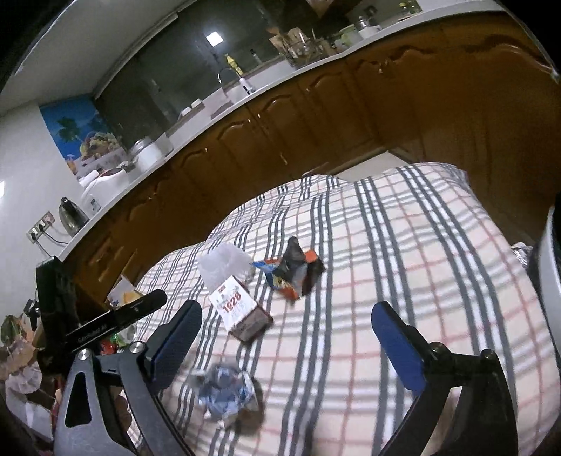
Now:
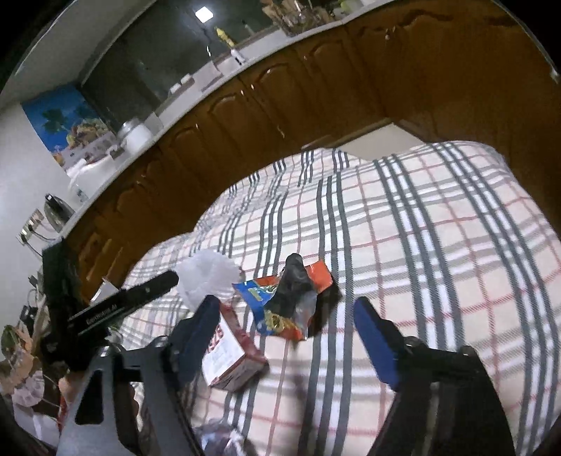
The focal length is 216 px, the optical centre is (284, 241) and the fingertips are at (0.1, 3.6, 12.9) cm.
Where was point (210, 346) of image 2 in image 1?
[229, 307]
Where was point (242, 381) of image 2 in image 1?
[252, 332]
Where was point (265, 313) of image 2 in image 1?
[273, 276]
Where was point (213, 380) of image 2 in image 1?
[231, 327]
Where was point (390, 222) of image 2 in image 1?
[360, 222]
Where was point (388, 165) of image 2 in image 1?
[363, 184]
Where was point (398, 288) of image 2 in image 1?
[363, 260]
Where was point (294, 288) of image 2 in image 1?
[293, 266]
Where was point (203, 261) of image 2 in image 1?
[224, 250]
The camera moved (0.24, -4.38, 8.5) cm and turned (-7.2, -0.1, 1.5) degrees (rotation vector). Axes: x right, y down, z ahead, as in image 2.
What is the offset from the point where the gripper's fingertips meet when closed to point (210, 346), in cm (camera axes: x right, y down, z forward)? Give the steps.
Match in image 1: (229, 307)
Lens distortion: too large to triangulate
Estimated depth ≈ 16.7 cm
Right of the camera ≈ -6.5 cm
Down from the camera ≈ 9.3 cm
Offset = (right, down, depth) − fingertips = (-6.5, 9.3, 16.7) − (0.1, 3.6, 12.9) = (-6.6, 5.7, 3.8) cm
Would closing now pinch that exact spot? no
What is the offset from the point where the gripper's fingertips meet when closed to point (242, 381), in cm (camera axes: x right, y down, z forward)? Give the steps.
Match in image 1: (252, 332)
Lens distortion: too large to triangulate
Estimated depth ≈ 15.2 cm
Right of the camera ≈ -3.6 cm
Down from the camera ≈ 11.8 cm
Offset = (right, down, depth) − fingertips = (-3.6, 11.8, 15.2) − (0.1, 3.6, 12.9) = (-3.7, 8.2, 2.3) cm
Would closing now pinch that exact spot? no
